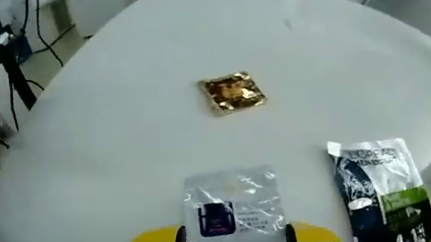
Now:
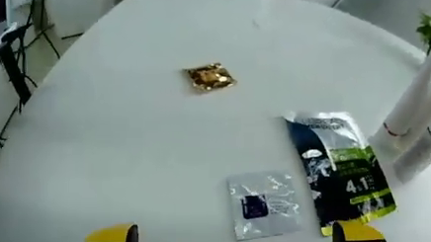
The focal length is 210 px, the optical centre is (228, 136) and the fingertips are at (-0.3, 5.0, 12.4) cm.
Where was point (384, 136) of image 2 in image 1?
out of view
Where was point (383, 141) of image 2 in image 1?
out of view
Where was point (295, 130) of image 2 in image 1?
[340, 169]
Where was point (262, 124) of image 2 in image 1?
[299, 161]
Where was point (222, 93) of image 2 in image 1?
[250, 113]
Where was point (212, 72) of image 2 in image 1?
[237, 85]
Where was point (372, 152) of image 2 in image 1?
[425, 193]
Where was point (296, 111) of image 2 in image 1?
[341, 142]
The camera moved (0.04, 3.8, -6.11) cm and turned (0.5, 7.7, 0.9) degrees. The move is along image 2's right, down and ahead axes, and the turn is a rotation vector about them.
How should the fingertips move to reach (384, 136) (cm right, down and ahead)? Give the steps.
In image 1: out of view, so can't triangulate
Depth ≈ 23.7 cm
Right of the camera ≈ 21.9 cm
Down from the camera ≈ 0.0 cm
From the fingertips = (right, down, depth) − fingertips = (21.9, 0.0, 23.7) − (-0.3, 5.0, 12.4) = (22.2, -5.0, 11.3) cm
Would closing now pinch that exact spot? no
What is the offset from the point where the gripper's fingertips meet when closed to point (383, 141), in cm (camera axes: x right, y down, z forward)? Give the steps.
In image 1: out of view, so can't triangulate
Depth ≈ 24.2 cm
Right of the camera ≈ 22.1 cm
Down from the camera ≈ 0.7 cm
From the fingertips = (right, down, depth) − fingertips = (22.1, 0.7, 24.2) − (-0.3, 5.0, 12.4) = (22.4, -4.3, 11.8) cm
Would closing now pinch that exact spot? no
